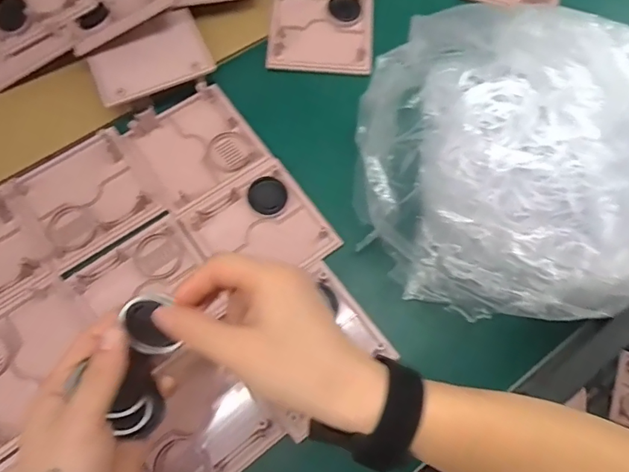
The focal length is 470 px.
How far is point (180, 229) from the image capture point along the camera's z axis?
0.43m

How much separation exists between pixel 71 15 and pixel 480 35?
39.3 centimetres

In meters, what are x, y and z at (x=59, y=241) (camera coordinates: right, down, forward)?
(-0.229, 0.005, 0.428)

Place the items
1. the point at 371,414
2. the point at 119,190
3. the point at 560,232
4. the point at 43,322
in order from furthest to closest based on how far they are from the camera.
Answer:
the point at 119,190, the point at 43,322, the point at 560,232, the point at 371,414

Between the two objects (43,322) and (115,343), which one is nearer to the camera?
(115,343)

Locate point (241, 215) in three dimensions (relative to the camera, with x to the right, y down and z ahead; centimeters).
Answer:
(-6.6, -1.9, 43.1)

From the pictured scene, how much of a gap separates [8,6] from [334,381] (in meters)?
0.49

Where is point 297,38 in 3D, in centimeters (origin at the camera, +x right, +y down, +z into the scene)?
(-1.7, -21.0, 49.8)

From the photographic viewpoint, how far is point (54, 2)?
0.47 m

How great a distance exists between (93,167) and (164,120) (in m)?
0.08

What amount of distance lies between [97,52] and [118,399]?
35.4cm

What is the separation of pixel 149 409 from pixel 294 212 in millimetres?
212

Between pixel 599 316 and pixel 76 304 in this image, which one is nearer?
pixel 599 316

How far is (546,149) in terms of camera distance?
328 mm

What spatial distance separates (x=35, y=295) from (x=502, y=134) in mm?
401

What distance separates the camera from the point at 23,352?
391 mm

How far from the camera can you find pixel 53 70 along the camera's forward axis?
49.4 cm

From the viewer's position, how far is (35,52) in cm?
48.0

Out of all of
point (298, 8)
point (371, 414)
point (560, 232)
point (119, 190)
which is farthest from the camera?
point (298, 8)

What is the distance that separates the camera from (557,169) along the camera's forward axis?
324mm

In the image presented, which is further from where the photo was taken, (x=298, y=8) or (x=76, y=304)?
(x=298, y=8)

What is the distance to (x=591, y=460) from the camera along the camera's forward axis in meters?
0.23

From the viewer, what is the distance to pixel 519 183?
1.109 feet
